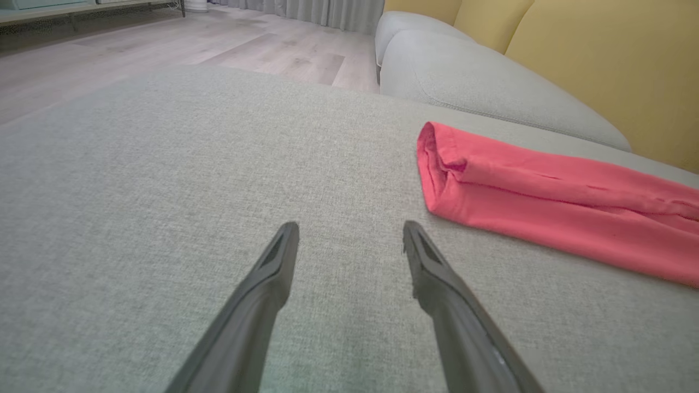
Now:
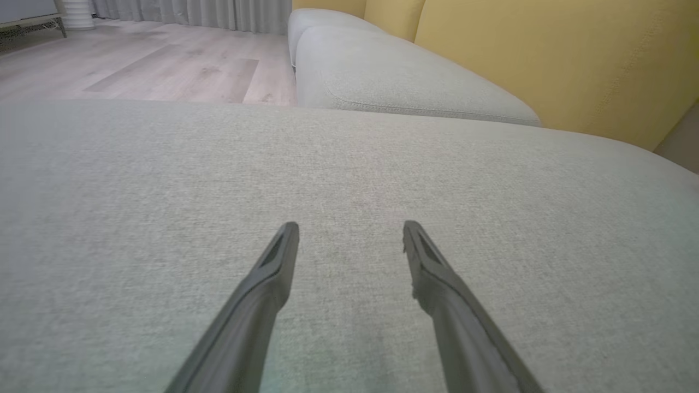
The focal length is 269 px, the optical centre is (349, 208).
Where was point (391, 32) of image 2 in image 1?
[480, 42]
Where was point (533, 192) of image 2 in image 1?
hidden
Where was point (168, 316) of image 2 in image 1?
[353, 211]
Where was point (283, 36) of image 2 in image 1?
[369, 36]
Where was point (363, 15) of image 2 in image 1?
[454, 23]
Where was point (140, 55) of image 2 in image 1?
[243, 40]
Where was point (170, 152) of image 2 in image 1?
[326, 116]
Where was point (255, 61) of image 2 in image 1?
[342, 57]
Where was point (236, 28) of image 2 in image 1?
[326, 24]
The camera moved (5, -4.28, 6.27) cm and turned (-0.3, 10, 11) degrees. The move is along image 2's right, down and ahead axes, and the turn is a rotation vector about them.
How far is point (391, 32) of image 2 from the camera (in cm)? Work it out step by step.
Same point in image 1: (480, 42)
Lens distortion: small
Corrected for the turn = (480, 42) rotated by (0.3, -10, -11) degrees = (395, 33)
Parallax in x = 395 − 391 = 4 px, too small to triangulate
Depth by eye ≈ 165.7 cm
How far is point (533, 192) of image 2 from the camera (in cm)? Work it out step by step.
Same point in image 1: hidden, so can't triangulate
Depth by eye ≈ 22.4 cm
